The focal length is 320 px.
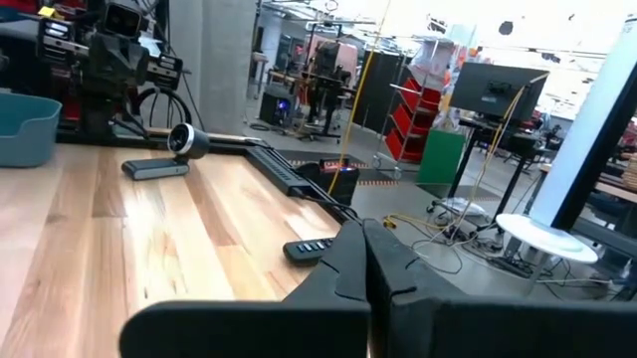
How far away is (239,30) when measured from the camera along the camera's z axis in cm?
231.6

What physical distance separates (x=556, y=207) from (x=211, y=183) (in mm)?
1453

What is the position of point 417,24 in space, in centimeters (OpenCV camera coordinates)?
(136.8, -227.5, 464.8)

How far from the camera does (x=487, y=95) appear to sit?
9.263 feet

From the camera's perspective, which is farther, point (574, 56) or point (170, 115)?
point (574, 56)

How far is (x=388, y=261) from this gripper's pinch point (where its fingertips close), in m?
0.034

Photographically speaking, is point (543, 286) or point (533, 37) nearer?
point (543, 286)

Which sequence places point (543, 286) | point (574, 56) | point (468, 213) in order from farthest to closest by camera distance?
point (574, 56) > point (468, 213) > point (543, 286)

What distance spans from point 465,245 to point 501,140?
0.959m

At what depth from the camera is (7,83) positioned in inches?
31.61

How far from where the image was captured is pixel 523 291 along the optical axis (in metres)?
2.350

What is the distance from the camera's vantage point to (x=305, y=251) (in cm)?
42.1

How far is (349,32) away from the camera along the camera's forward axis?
17.307 feet

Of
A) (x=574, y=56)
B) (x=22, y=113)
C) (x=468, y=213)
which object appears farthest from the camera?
(x=574, y=56)

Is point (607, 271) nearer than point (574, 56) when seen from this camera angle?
Yes

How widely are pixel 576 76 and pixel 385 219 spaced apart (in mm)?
3438

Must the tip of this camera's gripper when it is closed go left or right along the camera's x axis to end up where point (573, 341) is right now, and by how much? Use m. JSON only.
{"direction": "right", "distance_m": 0.017}

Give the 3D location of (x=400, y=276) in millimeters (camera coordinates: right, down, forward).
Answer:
(16, 20, 67)

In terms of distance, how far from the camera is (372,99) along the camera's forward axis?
5185 mm

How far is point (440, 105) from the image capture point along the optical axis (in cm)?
409.1

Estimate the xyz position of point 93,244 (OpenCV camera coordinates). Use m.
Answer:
(-0.259, 0.071, 0.359)

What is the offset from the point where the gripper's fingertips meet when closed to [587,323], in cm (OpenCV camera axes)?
(1.9, -0.3, -7.4)

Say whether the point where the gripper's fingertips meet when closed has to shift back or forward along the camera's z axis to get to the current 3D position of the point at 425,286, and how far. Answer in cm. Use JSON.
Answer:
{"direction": "back", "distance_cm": 4.6}

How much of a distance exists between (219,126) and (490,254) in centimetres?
252.4

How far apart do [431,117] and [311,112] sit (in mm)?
2049

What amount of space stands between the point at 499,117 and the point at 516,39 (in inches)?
93.99

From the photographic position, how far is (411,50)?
4526mm
